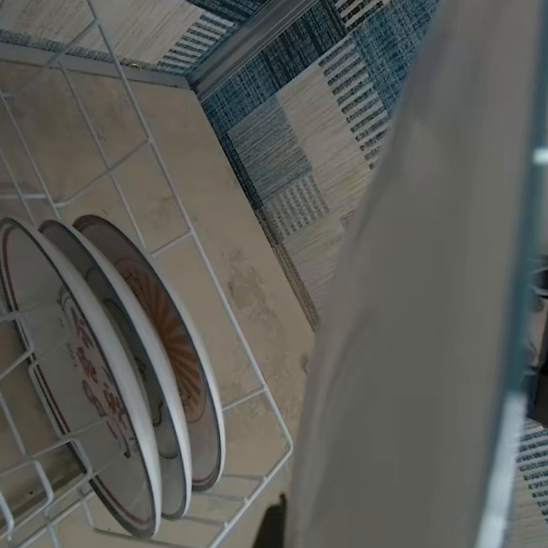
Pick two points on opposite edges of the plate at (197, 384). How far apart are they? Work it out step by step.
Physical size ~ 15.8 cm
Edge pixels: (111, 222), (223, 469)
Apparent size = sqrt((223 - 111)**2 + (469 - 222)**2) = 271 px
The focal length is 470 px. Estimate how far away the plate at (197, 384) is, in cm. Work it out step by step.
Distance = focal length * physical size / apparent size = 470 * 15.8 / 271 = 27.4 cm
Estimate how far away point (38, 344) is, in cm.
36.2
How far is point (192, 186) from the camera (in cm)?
63.3
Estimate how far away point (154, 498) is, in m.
0.239
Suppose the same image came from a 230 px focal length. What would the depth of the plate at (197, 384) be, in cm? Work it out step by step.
Distance = focal length * physical size / apparent size = 230 * 15.8 / 271 = 13.4 cm
